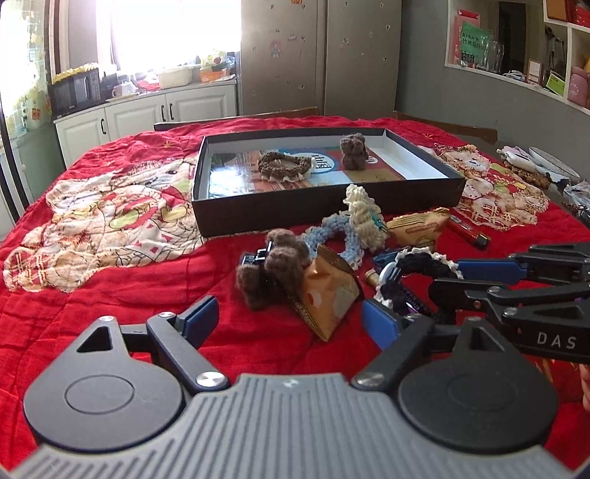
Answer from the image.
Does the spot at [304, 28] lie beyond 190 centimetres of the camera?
No

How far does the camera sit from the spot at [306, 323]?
17.5 centimetres

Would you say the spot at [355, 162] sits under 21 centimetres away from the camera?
No

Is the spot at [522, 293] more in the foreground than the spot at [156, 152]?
Yes

